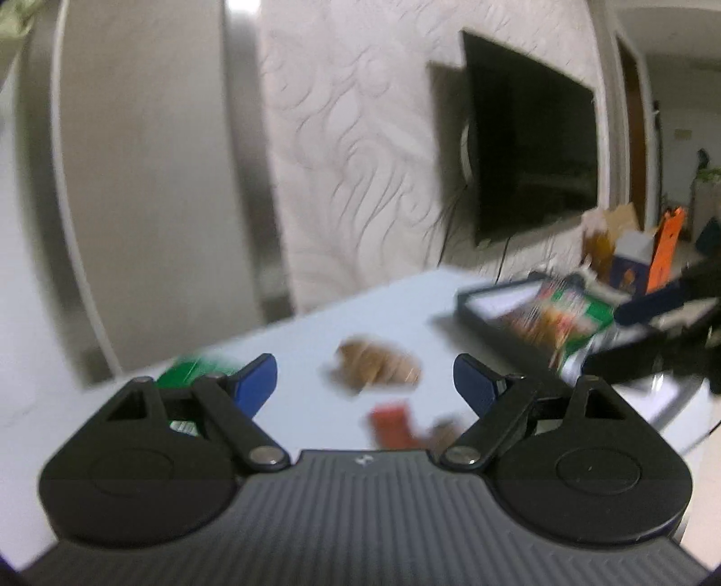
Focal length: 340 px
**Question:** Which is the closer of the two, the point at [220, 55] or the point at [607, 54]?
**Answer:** point at [220, 55]

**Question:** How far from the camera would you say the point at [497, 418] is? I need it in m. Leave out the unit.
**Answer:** 0.07

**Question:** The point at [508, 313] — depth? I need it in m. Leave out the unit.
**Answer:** 0.34

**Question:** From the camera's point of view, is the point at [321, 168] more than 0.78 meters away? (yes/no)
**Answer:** No

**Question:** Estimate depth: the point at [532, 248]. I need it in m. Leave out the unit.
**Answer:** 1.04

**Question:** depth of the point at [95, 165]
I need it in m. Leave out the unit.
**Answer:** 0.33

